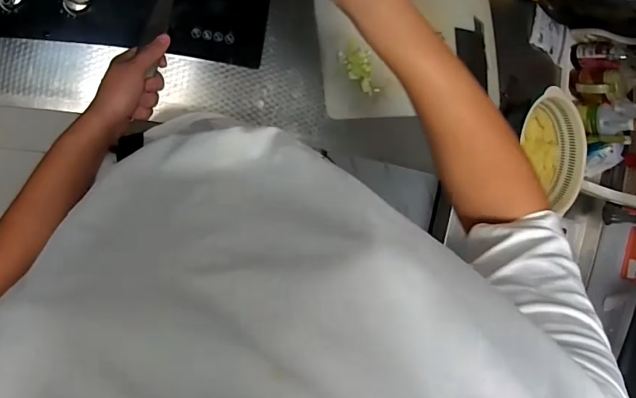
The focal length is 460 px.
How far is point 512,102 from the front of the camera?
3.113 feet

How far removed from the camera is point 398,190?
3.926ft

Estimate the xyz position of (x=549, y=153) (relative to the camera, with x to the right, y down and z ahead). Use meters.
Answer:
(0.532, -0.109, 0.942)

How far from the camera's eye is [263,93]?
734 millimetres

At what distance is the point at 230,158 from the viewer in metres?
0.39

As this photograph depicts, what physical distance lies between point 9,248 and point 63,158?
0.11 meters

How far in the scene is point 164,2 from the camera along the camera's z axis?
515 mm

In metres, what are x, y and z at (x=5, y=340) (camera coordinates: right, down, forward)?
(-0.180, 0.083, 0.213)

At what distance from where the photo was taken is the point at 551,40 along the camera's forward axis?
96.5 cm

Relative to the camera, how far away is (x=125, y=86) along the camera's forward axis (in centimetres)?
46.0

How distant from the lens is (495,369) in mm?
231

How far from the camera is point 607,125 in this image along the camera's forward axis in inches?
36.57

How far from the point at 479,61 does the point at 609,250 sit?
23.69 inches

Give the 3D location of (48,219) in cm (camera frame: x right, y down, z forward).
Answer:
(-25.2, 1.7, 38.0)
